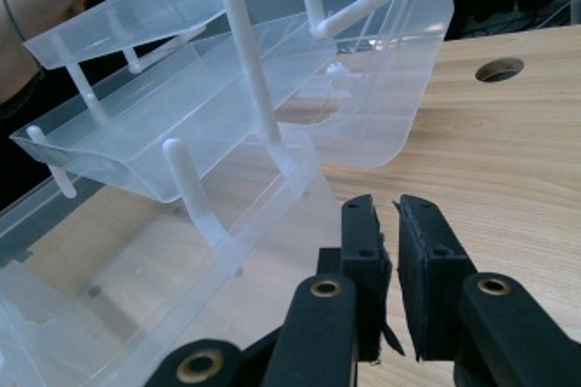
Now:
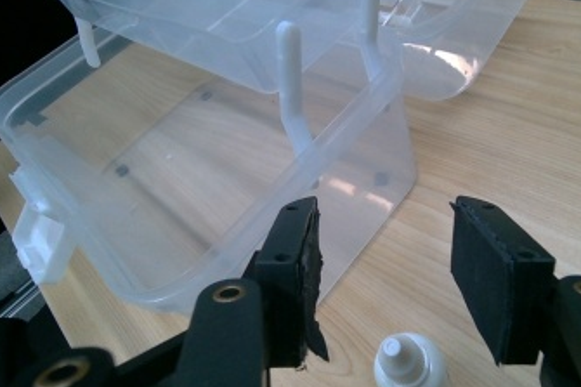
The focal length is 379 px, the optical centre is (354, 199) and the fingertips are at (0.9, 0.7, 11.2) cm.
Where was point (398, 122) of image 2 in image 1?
[324, 203]
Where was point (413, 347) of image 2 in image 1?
out of view
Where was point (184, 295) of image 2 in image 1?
out of view
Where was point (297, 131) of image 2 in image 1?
[208, 227]
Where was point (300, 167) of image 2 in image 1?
[216, 259]
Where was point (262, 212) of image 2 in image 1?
[185, 299]
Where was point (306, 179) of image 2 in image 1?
[224, 269]
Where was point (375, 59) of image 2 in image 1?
[283, 153]
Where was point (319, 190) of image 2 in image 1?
[246, 276]
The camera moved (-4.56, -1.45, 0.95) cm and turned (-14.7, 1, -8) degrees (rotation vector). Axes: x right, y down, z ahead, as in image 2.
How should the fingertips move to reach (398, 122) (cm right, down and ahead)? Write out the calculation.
Same point in image 1: (324, 203)
Lens distortion: small
Without the rotation = (324, 203) rotated by (14.7, -1, 8) degrees = (323, 99)
Disparity in x = 323 − 398 = -75 px
Pixels from centre = 323 − 354 = -31 px
Depth = (focal length × move right − pixels from centre × move ahead) ÷ disparity = (379 × (-4.56) − (-31) × 0.95) ÷ (-75) = (-1728.24 − (-29.45)) ÷ (-75) = -1698.79 ÷ (-75) = 22.7 cm
Right of the camera = (x − centre x) × depth ÷ focal length = (398 − 354) × 22.7 ÷ 379 = 2.6 cm
Down from the camera = (y − centre y) × depth ÷ focal length = (122 − 199) × 22.7 ÷ 379 = -4.6 cm
Offset = (right, down, depth) − fingertips = (2.6, -4.6, 22.7) − (0.9, 0.7, 11.2) = (1.7, -5.3, 11.5) cm
Between the fingers? no
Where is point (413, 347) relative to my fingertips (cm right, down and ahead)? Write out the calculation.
Same point in image 1: out of view, so can't triangulate
Depth ≈ 13.9 cm
Right of the camera = (x − centre x) × depth ÷ focal length = (413 − 354) × 13.9 ÷ 379 = 2.2 cm
Down from the camera = (y − centre y) × depth ÷ focal length = (347 − 199) × 13.9 ÷ 379 = 5.4 cm
Offset = (right, down, depth) − fingertips = (2.2, 5.4, 13.9) − (0.9, 0.7, 11.2) = (1.3, 4.7, 2.7) cm
Between the fingers? no
